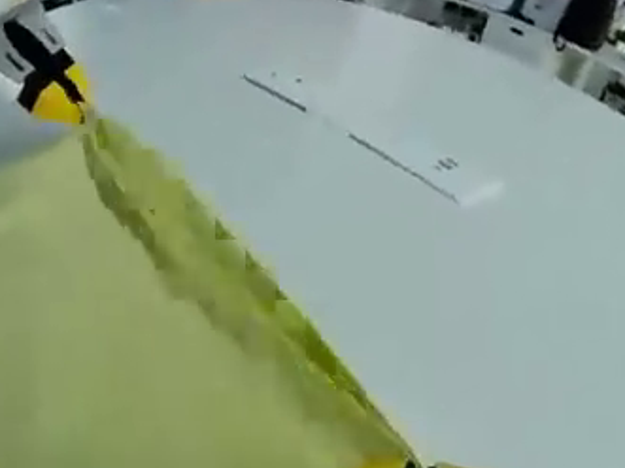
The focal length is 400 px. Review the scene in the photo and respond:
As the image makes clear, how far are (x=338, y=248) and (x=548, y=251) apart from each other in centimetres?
13.9

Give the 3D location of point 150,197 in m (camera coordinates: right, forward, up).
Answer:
(-0.094, 0.217, 0.022)

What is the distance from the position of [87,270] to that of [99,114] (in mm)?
239

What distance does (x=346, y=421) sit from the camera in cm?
12.1

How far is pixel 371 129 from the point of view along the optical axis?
341mm

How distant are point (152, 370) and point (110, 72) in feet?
1.520

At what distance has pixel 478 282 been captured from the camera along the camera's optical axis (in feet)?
0.673

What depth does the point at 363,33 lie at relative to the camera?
664 millimetres

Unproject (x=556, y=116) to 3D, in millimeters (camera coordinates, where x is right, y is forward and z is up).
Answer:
(322, 459, 173)

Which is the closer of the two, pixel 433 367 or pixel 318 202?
pixel 433 367

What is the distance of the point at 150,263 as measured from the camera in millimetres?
178

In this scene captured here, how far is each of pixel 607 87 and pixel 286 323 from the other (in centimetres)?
482.5

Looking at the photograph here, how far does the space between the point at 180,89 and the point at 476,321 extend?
1.211 ft

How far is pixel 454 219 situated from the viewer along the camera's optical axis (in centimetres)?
24.8

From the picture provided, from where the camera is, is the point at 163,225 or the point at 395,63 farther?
the point at 395,63

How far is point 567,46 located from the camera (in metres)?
1.645

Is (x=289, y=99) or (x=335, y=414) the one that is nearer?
(x=335, y=414)

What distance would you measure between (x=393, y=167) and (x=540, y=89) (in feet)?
1.474

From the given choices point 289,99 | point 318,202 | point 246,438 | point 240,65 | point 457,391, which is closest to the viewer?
point 246,438

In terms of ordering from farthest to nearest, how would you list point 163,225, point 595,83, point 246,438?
point 595,83, point 163,225, point 246,438

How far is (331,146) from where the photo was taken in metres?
0.311

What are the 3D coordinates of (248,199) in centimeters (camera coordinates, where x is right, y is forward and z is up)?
(-4.1, 25.2, 2.2)

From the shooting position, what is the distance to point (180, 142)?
0.306 m
